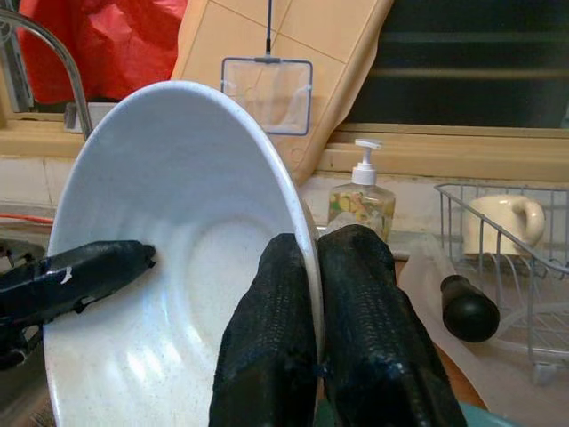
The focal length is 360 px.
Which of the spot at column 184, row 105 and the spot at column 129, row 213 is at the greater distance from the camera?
the spot at column 129, row 213
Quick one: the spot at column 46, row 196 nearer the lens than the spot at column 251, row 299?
no
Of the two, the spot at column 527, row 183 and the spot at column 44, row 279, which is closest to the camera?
the spot at column 44, row 279
